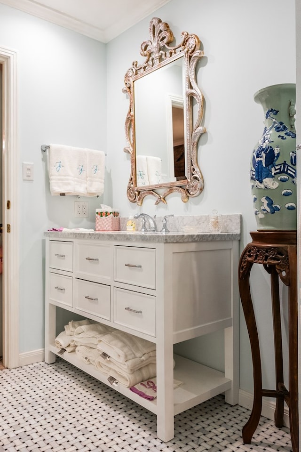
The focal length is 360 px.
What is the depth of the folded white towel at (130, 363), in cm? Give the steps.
Endpoints: (97, 360), (156, 358)
True span ≈ 29.6 cm
Span in pixels = √((156 − 97)² + (360 − 358)²) = 59 px
Distance from the camera = focal length × true span / span in pixels = 360 × 29.6 / 59 = 180.6 cm
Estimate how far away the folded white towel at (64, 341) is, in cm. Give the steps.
Endpoints: (65, 331), (65, 351)
True span ≈ 13.0 cm
Span in pixels = 351 − 331 = 20 px
Distance from the camera = focal length × true span / span in pixels = 360 × 13.0 / 20 = 234.0 cm
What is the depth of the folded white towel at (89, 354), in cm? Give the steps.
Endpoints: (75, 350), (99, 356)
True span ≈ 14.9 cm
Span in pixels = √((99 − 75)² + (356 − 350)²) = 25 px
Distance from the camera = focal length × true span / span in pixels = 360 × 14.9 / 25 = 214.6 cm
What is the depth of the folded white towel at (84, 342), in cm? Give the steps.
Endpoints: (71, 340), (97, 343)
True span ≈ 16.0 cm
Span in pixels = √((97 − 71)² + (343 − 340)²) = 26 px
Distance from the camera = focal length × true span / span in pixels = 360 × 16.0 / 26 = 221.5 cm
